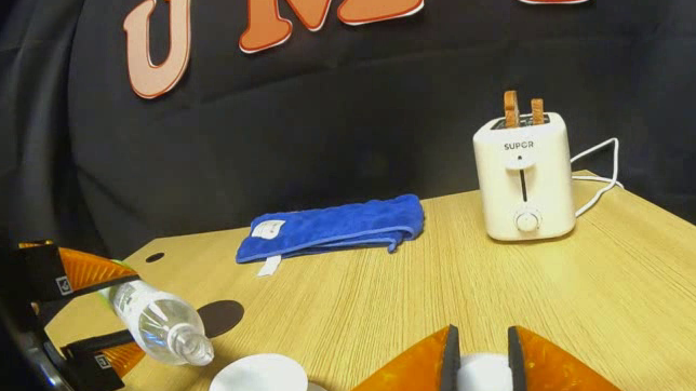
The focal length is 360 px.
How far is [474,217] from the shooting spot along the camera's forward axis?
22.15 inches

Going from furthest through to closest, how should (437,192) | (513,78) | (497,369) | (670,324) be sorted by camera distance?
(437,192), (513,78), (670,324), (497,369)

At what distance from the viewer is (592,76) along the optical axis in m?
0.51

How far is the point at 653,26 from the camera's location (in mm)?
399

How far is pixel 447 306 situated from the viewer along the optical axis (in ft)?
1.12

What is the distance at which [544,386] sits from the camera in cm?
8.5

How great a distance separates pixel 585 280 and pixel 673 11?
62.8 cm

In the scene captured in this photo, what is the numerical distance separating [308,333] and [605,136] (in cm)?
68.4

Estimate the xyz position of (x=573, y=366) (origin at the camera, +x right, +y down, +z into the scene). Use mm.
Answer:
(73, 74, 91)

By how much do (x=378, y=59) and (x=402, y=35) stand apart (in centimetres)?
6.9

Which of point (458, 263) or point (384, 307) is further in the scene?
point (458, 263)

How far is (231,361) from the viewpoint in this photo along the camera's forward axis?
32.7cm

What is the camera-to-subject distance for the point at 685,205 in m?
0.45

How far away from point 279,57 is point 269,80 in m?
0.06

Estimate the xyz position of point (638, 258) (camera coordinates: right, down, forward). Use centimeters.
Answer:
(31.3, 8.9, 27.7)

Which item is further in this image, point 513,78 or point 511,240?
point 513,78

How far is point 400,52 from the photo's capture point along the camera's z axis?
58.5cm

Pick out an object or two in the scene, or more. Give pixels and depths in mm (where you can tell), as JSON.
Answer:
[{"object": "toaster", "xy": [524, 175], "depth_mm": 386}, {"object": "white teacup lid", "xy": [484, 378], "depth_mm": 110}, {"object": "folded blue towel", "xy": [335, 226], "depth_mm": 610}, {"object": "bottle", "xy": [157, 324]}]
